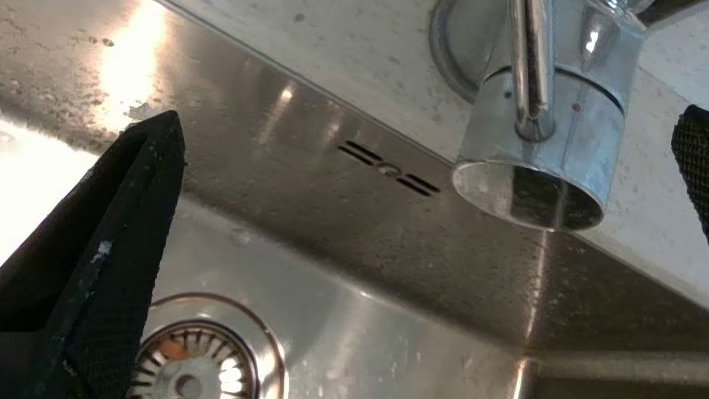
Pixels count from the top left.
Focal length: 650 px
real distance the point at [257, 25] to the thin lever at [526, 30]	13.2 cm
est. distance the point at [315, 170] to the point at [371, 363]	20.2 cm
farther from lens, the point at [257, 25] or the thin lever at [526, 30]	The point at [257, 25]
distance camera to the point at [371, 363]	48.3 cm
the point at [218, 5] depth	24.4 cm
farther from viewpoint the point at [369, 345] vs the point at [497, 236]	The point at [369, 345]
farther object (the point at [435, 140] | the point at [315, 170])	The point at [315, 170]
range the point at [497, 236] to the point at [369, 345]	18.3 cm
